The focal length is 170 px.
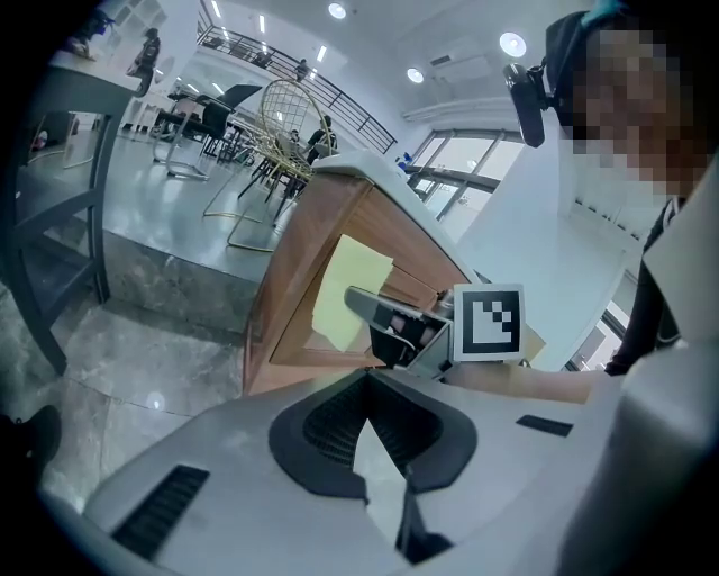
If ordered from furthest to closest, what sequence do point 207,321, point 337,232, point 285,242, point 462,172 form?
point 462,172 > point 207,321 > point 285,242 > point 337,232

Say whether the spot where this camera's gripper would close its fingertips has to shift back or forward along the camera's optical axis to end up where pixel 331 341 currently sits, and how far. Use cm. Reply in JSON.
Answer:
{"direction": "forward", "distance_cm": 11.6}

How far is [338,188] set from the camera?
22.4cm

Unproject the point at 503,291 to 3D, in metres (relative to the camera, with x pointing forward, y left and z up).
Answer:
(0.117, -0.117, -0.004)

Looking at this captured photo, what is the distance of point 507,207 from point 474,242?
0.823m

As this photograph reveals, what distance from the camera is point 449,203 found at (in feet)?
10.775

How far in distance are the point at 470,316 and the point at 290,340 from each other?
0.272 m

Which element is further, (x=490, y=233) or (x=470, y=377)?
(x=490, y=233)

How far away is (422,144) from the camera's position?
421.7cm

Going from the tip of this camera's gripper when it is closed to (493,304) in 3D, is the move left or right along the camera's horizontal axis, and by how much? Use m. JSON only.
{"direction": "right", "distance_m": 0.100}

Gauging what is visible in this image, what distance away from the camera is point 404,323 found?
0.164m

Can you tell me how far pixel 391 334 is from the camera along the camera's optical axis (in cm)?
17.0

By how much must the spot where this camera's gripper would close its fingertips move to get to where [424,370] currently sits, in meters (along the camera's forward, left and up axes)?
(0.028, -0.047, -0.022)

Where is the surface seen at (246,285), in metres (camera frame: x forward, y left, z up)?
(0.558, 0.429, 0.005)

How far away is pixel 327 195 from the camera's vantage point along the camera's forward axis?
0.255 meters

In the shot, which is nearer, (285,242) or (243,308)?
(285,242)

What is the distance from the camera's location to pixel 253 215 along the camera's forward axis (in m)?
1.053

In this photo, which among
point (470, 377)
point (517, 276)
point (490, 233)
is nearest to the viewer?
point (470, 377)

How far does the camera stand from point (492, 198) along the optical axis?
91.37 inches

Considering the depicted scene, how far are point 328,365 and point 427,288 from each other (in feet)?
0.929

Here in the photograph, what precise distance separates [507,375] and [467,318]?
2.97 inches

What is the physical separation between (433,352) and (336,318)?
13.0cm

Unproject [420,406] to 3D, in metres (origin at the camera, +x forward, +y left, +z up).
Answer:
(0.062, -0.025, -0.052)

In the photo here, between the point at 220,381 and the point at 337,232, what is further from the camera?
the point at 220,381

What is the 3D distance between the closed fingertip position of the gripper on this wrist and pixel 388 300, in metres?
0.078

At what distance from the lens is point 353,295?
20.3cm

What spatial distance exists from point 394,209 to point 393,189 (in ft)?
0.091
